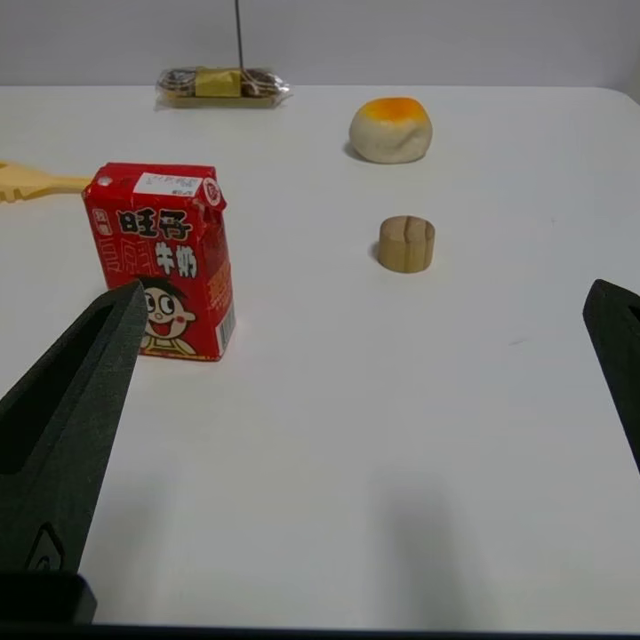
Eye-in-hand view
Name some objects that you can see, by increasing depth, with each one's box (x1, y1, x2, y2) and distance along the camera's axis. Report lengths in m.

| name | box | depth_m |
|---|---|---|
| red milk carton | [84, 164, 235, 360] | 0.232 |
| small wooden cylinder | [377, 216, 435, 273] | 0.326 |
| toy bread bun | [349, 97, 433, 164] | 0.441 |
| packaged snack | [156, 67, 291, 108] | 0.553 |

